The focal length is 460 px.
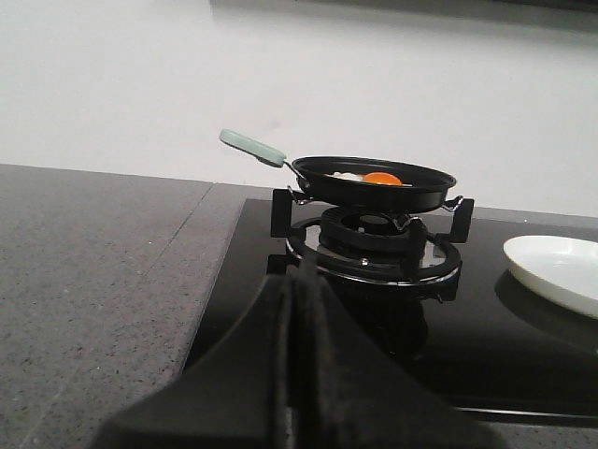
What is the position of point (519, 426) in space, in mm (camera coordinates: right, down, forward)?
(119, 120, 250)

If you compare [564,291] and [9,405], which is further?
[564,291]

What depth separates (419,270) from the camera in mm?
416

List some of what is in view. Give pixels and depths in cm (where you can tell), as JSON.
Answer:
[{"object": "fried egg", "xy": [374, 179]}, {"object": "pale green handle", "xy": [252, 148], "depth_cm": 41.0}]

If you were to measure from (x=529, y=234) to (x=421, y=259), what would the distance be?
237mm

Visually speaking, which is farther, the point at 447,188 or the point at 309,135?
the point at 309,135

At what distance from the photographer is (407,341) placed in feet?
1.05

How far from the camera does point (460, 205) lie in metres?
0.48

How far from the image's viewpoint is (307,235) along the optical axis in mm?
476

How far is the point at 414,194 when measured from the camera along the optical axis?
0.40 m

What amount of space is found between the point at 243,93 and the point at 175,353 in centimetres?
48.9

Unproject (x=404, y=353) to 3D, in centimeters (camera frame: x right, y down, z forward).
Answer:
(6.9, 9.9, 30.5)

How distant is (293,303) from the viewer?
110 mm

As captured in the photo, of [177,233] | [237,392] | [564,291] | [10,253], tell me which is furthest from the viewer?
[177,233]

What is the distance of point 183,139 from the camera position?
2.355 ft

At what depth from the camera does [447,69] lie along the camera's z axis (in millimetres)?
700

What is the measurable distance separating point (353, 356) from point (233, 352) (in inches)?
0.83

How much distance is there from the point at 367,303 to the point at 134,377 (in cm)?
18.4
